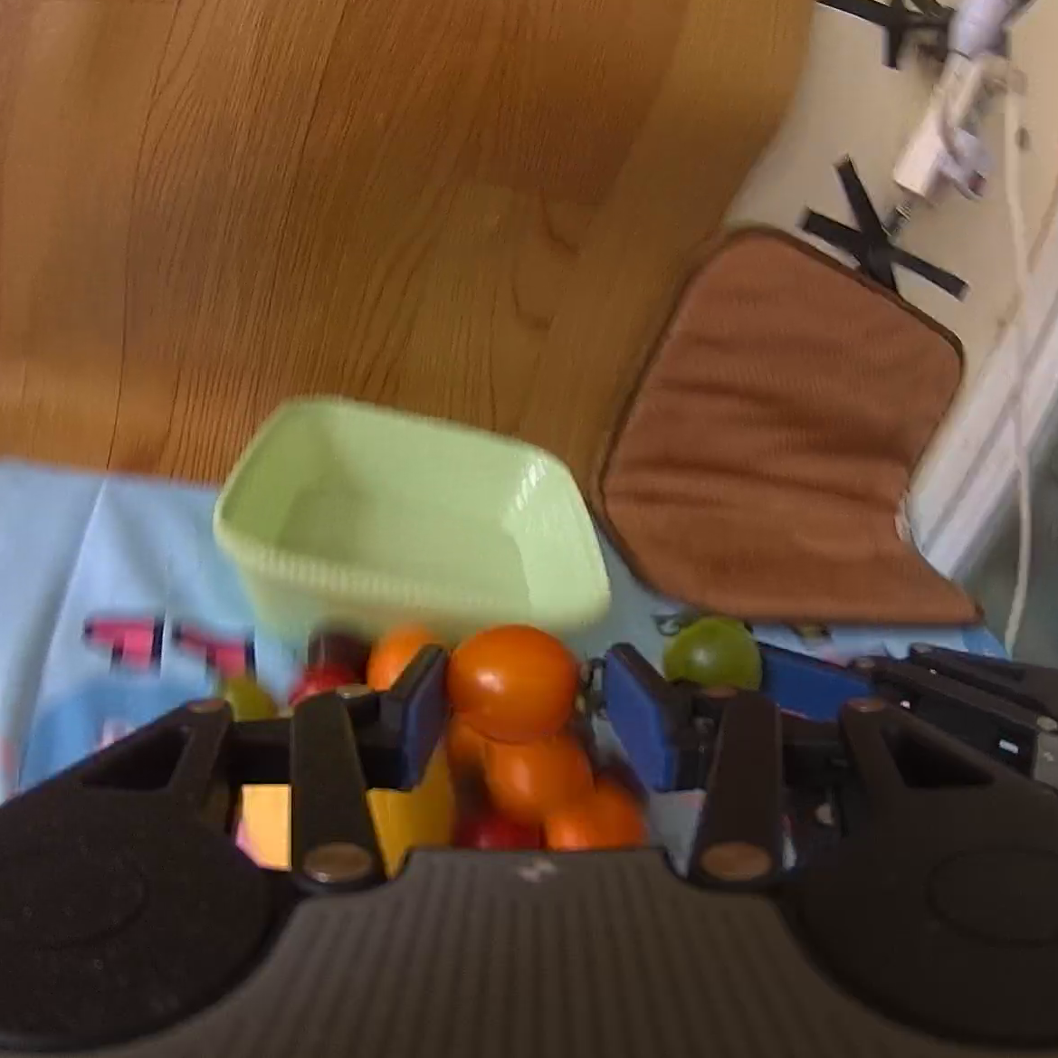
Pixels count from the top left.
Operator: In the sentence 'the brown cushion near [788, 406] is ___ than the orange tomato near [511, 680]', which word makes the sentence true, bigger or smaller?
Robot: bigger
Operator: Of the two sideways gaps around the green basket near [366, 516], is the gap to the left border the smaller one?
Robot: yes
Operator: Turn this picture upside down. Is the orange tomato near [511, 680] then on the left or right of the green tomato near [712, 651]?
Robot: right
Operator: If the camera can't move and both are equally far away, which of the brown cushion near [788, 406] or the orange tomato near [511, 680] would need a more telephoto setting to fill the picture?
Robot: the orange tomato
